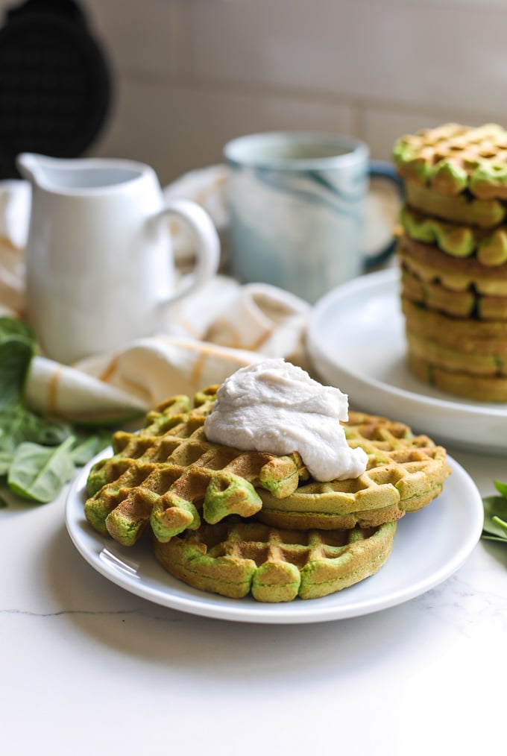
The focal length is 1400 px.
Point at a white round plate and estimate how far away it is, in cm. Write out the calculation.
Pixel: (386, 589)
Edge pixels: (99, 571), (470, 549)
Apparent size = √((470 - 99)² + (571 - 549)²) = 372 px
Real size ≈ 16.3 cm
Distance = focal length × real size / apparent size = 1400 × 16.3 / 372 = 61.3 cm
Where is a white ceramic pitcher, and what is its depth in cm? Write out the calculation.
Pixel: (105, 254)
Edge pixels: (99, 353), (108, 159)
Apparent size = √((108 - 99)² + (353 - 159)²) = 194 px
Real size ≈ 11.1 cm
Distance = focal length × real size / apparent size = 1400 × 11.1 / 194 = 80.1 cm
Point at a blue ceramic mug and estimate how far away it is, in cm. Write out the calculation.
Pixel: (300, 209)
Edge pixels: (296, 131), (303, 298)
Apparent size = √((303 - 296)² + (298 - 131)²) = 167 px
Real size ≈ 10.7 cm
Distance = focal length × real size / apparent size = 1400 × 10.7 / 167 = 89.7 cm
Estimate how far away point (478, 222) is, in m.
0.716
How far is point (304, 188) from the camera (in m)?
0.874
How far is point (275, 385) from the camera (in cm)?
63.5
